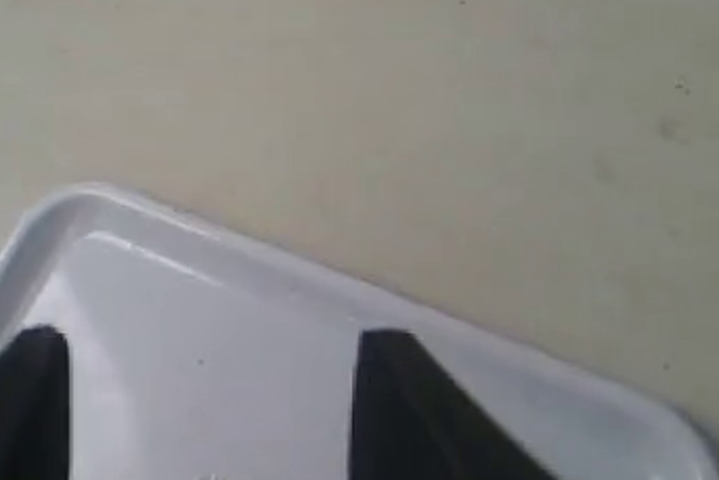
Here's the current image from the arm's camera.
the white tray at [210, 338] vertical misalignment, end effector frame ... 12.7 centimetres down
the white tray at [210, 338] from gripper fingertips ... 25.1 centimetres
